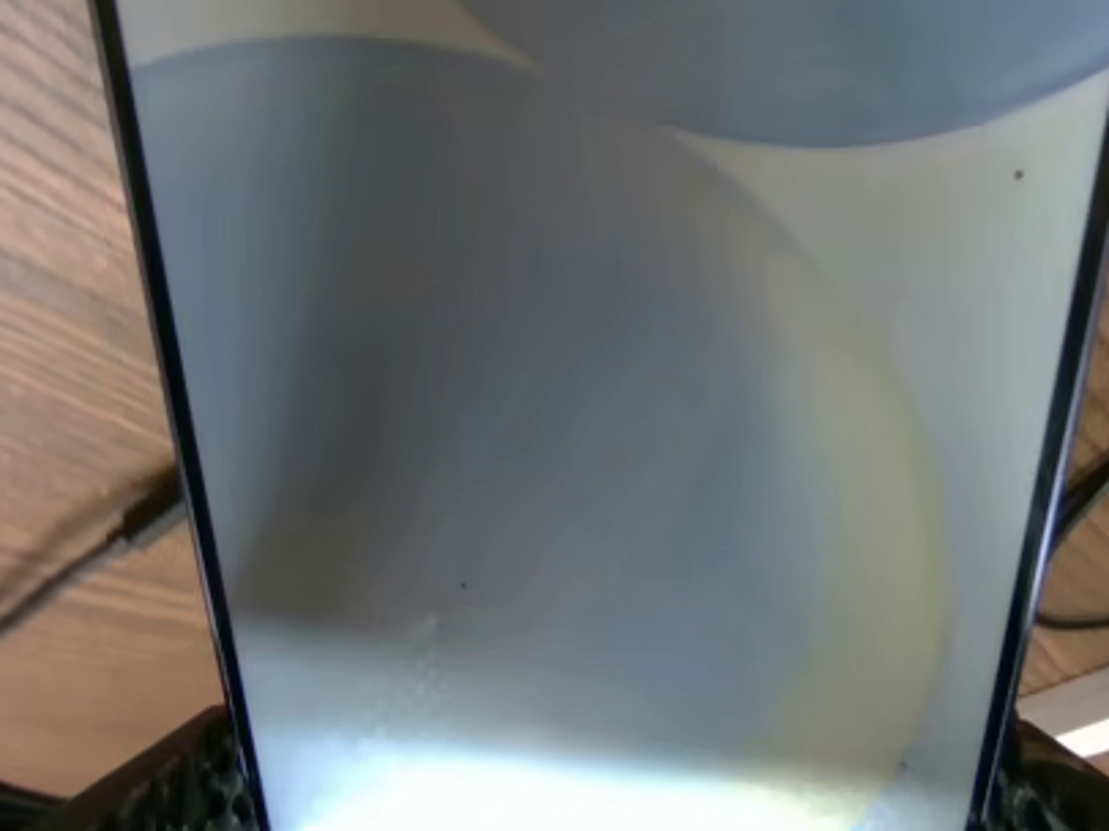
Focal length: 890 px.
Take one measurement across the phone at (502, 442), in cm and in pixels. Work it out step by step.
Physical span: about 7.6 cm
Endpoints: (178, 442), (1063, 442)
Apparent span = 1063 - 178 = 885 px
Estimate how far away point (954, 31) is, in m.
0.061
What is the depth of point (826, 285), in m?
0.068
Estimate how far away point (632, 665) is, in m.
0.082
